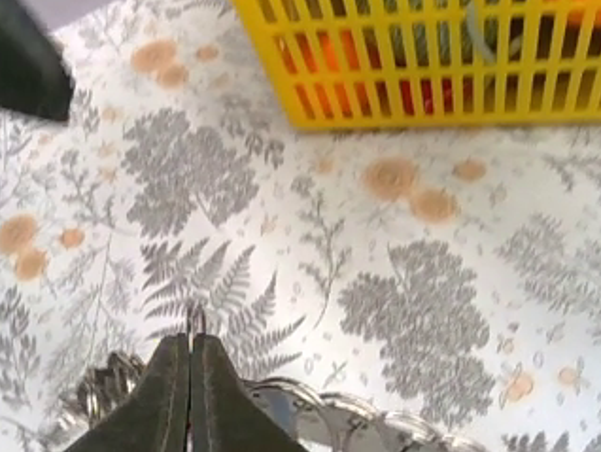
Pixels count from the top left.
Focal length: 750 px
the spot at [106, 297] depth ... 53.4 cm
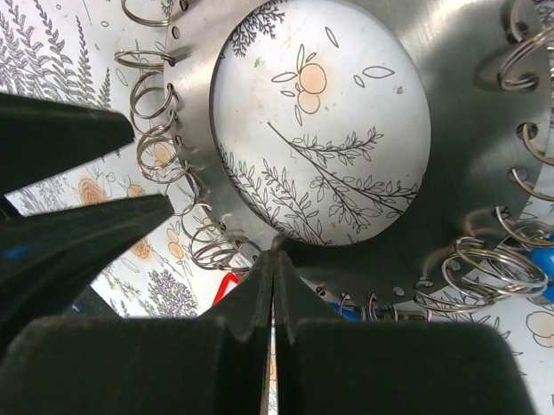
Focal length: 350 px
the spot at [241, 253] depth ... 17.2 cm
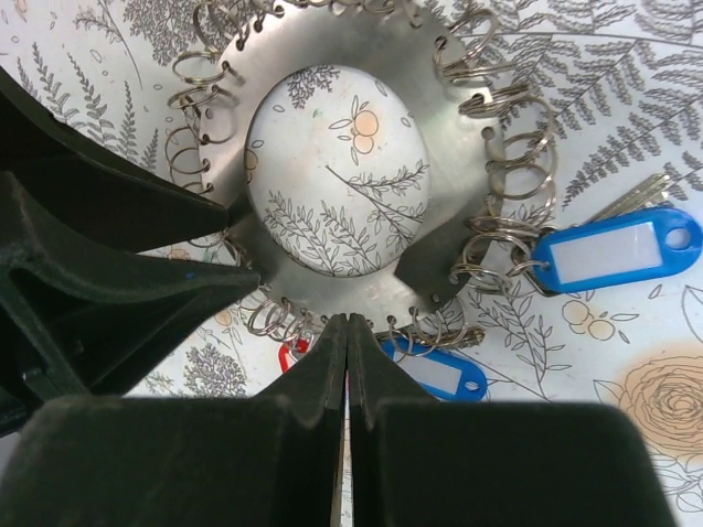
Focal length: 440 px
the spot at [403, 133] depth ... 16.4 cm
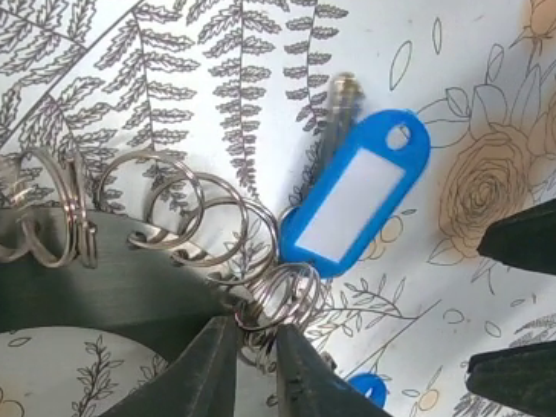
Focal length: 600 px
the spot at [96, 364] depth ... 13.9 cm
